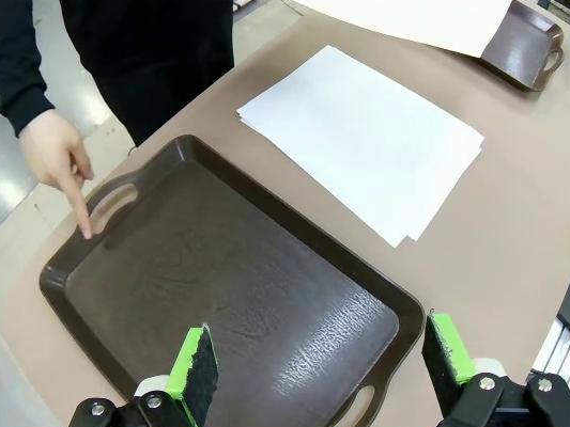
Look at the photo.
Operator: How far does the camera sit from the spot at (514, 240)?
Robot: 45cm.
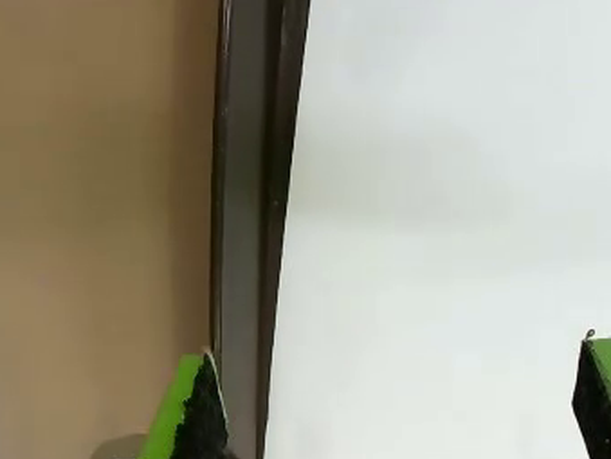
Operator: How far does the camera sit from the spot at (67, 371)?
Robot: 25cm.
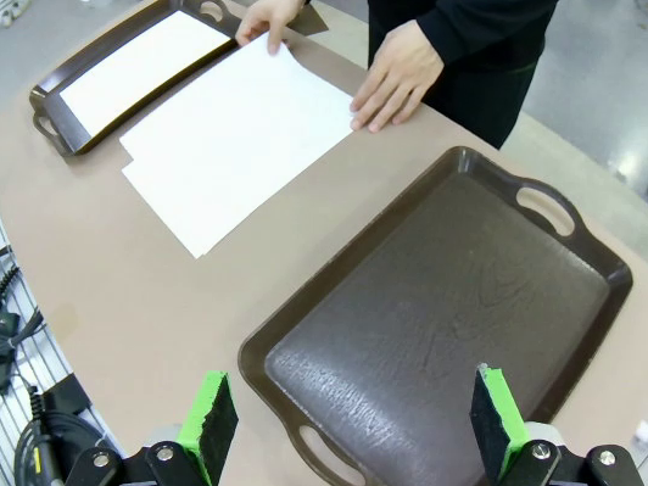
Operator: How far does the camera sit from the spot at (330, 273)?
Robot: 44cm.
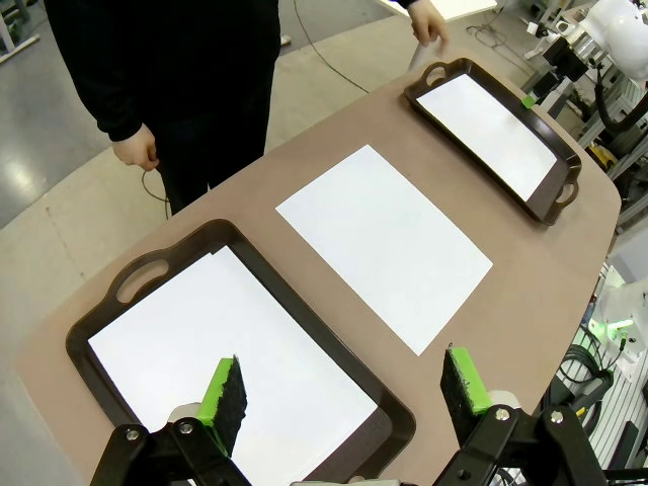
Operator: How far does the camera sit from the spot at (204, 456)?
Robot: 8cm.
